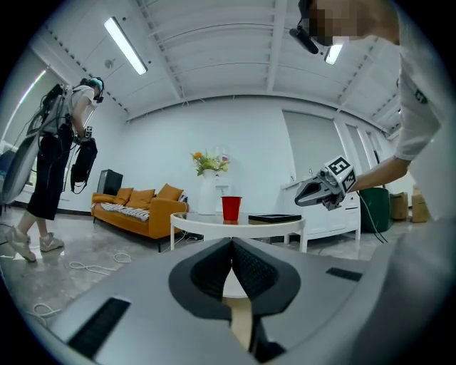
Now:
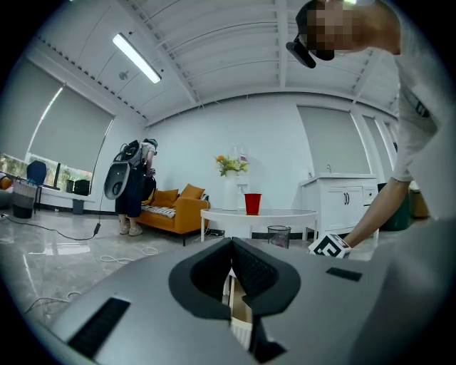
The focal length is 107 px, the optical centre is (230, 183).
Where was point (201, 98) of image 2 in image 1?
[186, 94]
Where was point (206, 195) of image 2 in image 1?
[184, 197]
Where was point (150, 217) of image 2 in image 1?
[123, 219]
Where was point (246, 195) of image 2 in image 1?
[224, 198]
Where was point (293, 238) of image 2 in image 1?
[275, 241]
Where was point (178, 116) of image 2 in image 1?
[161, 111]
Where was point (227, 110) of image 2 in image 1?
[212, 109]
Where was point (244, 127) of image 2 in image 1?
[227, 127]
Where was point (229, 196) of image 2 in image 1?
[206, 198]
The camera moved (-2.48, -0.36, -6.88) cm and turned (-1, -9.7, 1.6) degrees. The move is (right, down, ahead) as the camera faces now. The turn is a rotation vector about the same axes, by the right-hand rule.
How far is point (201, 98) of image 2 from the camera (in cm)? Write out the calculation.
In image 1: (186, 94)
Lens distortion: too large to triangulate
Depth ≈ 210.4 cm
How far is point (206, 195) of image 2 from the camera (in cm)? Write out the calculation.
In image 1: (184, 197)
Lens distortion: small
Without the rotation = (184, 197) rotated by (1, 9.7, -1.6) degrees = (205, 195)
Shift in x = 205 − 206 = -1 px, too small to triangulate
Depth ≈ 171.8 cm
